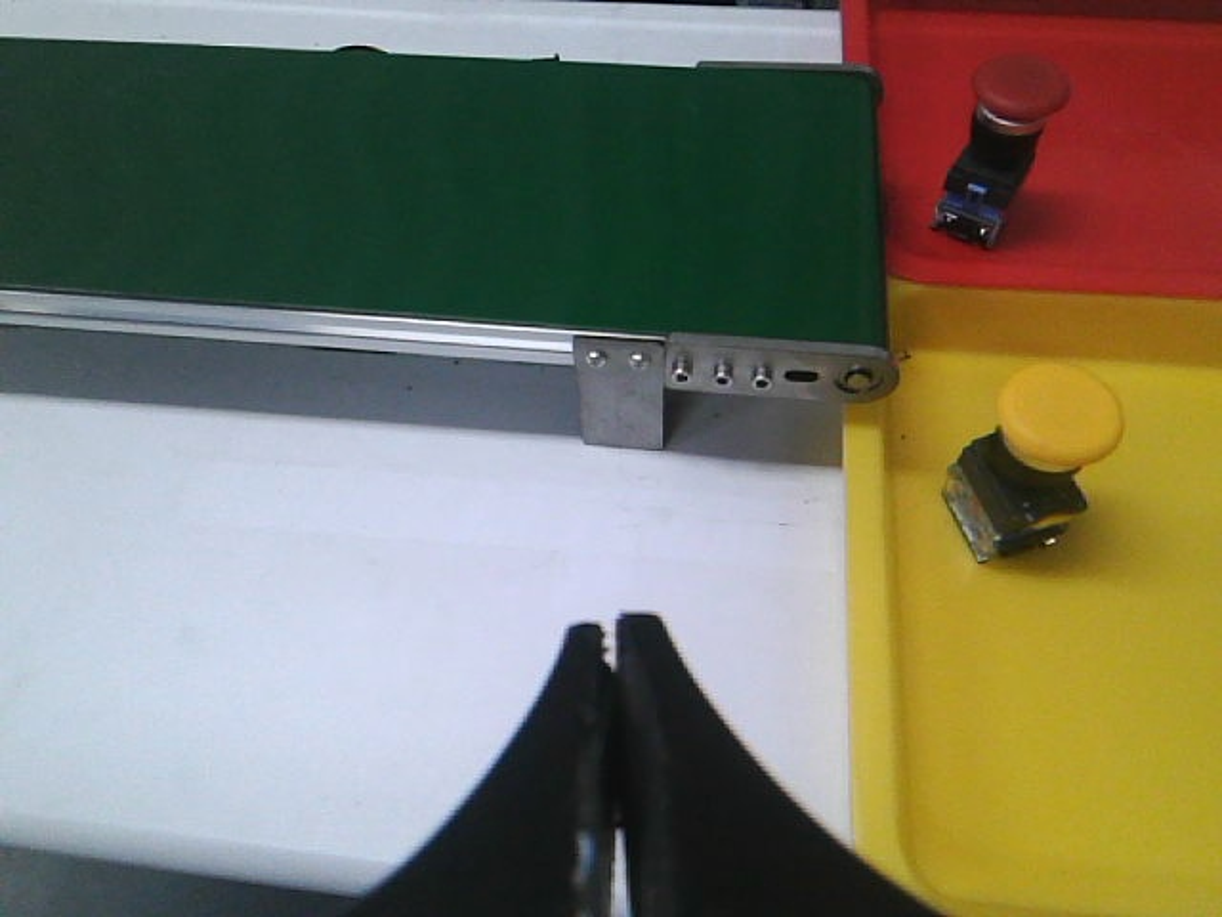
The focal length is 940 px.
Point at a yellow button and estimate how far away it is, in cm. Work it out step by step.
Location: (1049, 449)
Edges: (1059, 362), (1059, 472)
Span in the image = 472 - 362 = 110 px
Real span ≈ 3.7 cm
Distance from the camera = focal length · real span / span in the image = 940 · 3.7 / 110 = 31.6 cm
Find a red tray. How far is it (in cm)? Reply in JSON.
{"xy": [1146, 191], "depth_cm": 45.3}
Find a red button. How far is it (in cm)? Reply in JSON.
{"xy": [1005, 109], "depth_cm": 37.9}
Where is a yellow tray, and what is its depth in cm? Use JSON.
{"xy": [1012, 726], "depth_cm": 31.8}
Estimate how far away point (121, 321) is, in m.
0.36
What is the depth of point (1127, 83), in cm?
49.9
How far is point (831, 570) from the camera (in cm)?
35.4
